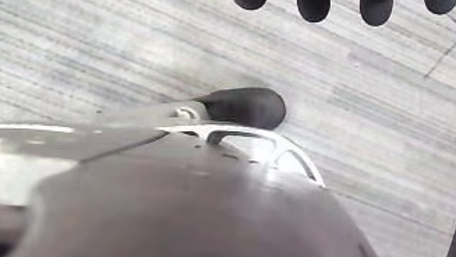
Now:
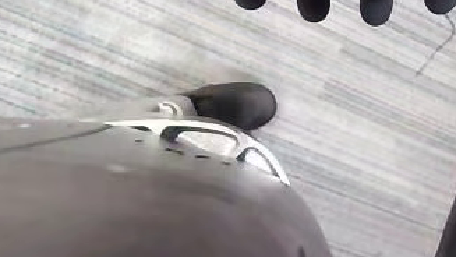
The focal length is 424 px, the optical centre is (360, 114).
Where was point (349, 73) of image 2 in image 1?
[357, 77]
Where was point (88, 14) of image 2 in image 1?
[102, 23]
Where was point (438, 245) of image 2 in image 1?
[448, 249]
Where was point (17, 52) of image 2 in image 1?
[34, 60]
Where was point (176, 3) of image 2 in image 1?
[187, 10]
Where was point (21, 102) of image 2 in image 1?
[38, 109]
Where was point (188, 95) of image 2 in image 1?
[200, 100]
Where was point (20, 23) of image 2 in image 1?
[36, 31]
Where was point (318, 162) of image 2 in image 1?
[327, 166]
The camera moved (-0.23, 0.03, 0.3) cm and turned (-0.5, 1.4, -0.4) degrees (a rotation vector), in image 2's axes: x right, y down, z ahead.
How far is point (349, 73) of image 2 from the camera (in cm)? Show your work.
In image 1: (357, 77)
Lens distortion: small
Corrected for the turn = (357, 77) rotated by (0.5, -1.4, 0.4) degrees = (347, 73)
Shift in x = 347 - 349 = -2 px, too small to triangulate
Estimated depth ≈ 59.9 cm
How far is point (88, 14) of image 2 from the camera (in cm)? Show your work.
In image 1: (102, 23)
Lens distortion: small
Corrected for the turn = (102, 23) rotated by (0.5, -1.4, 0.4) degrees = (88, 16)
Shift in y = 16 - 14 = 2 px, too small to triangulate
Estimated depth ≈ 51.4 cm
